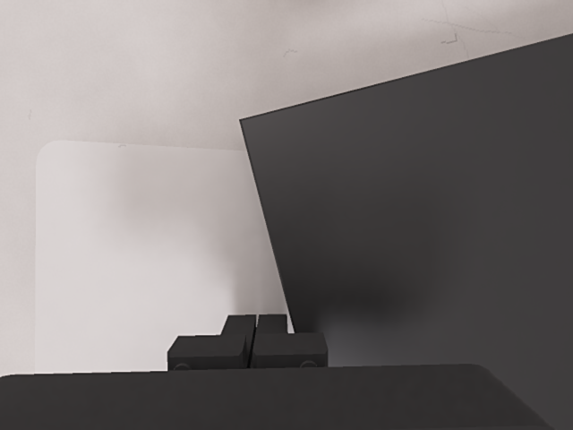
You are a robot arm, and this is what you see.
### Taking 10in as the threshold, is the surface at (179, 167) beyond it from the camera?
no

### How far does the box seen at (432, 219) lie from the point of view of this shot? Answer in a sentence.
From the lens, the box seen at (432, 219) is about 5.0in away.

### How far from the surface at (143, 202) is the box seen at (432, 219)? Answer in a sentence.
From the box seen at (432, 219) to the surface at (143, 202) it is 4.6in.

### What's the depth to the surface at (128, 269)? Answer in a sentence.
The camera is separated from the surface at (128, 269) by 6.2in.

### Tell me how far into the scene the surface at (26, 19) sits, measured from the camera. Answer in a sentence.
The distance from the camera to the surface at (26, 19) is 5.9in.

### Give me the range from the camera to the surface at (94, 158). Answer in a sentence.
Seen from the camera, the surface at (94, 158) lies at a depth of 6.0in.

